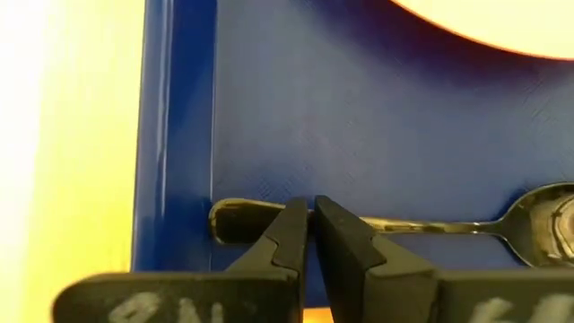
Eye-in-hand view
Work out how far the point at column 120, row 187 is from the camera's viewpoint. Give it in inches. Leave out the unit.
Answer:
4.6
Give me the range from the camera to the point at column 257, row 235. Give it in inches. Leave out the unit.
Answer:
4.6
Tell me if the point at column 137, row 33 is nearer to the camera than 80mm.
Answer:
no
